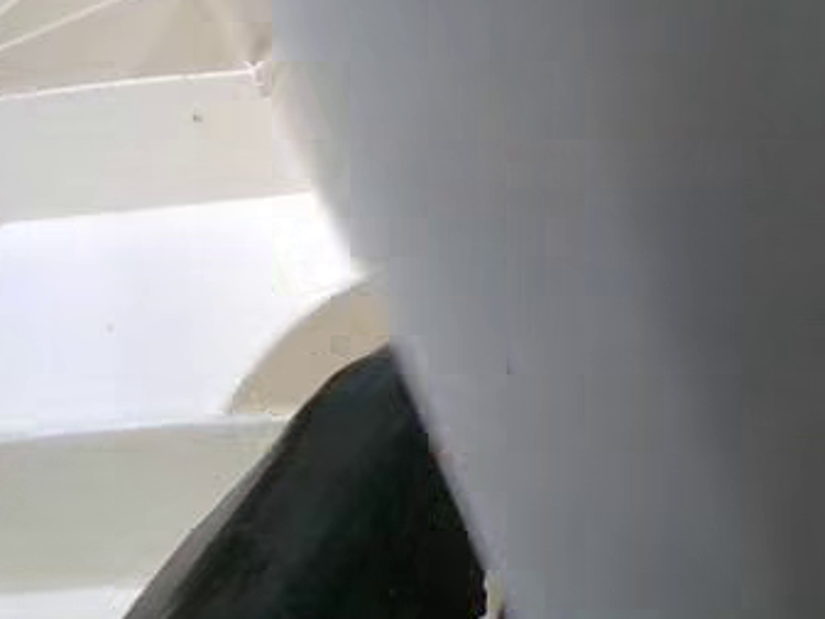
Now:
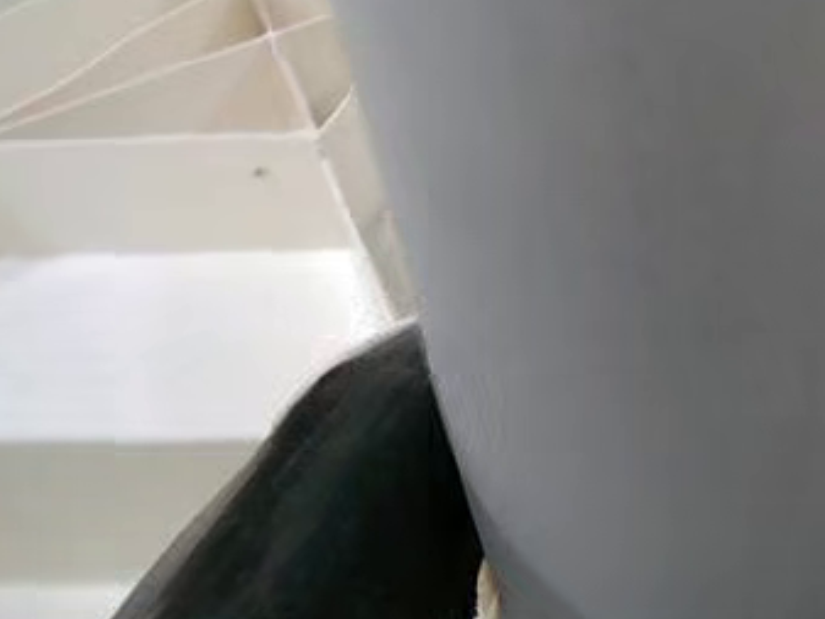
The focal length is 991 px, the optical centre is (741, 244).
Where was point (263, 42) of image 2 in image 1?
out of view
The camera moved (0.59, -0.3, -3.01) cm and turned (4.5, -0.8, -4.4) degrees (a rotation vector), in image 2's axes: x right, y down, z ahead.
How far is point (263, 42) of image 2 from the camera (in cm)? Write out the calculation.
Same point in image 1: out of view, so can't triangulate
Estimated depth ≈ 31.3 cm
